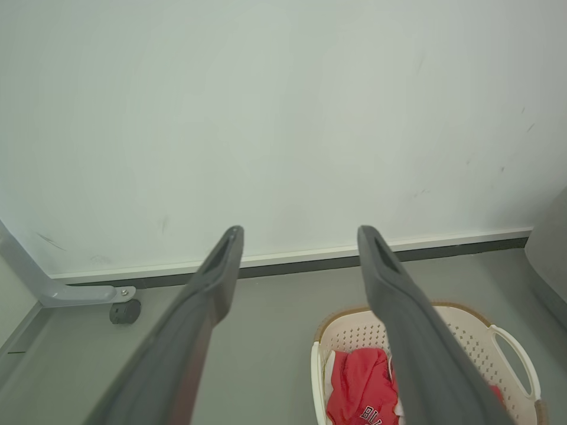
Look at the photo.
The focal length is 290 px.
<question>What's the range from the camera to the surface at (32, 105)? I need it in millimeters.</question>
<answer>486 mm</answer>
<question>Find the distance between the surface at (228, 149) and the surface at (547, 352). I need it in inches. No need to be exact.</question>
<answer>28 in</answer>
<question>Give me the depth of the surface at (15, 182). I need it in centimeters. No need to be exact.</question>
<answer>55 cm</answer>
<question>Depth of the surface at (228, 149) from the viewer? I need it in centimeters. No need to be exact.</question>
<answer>55 cm</answer>
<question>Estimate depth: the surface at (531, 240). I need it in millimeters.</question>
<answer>562 mm</answer>
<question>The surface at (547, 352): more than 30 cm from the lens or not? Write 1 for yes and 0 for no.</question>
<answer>1</answer>
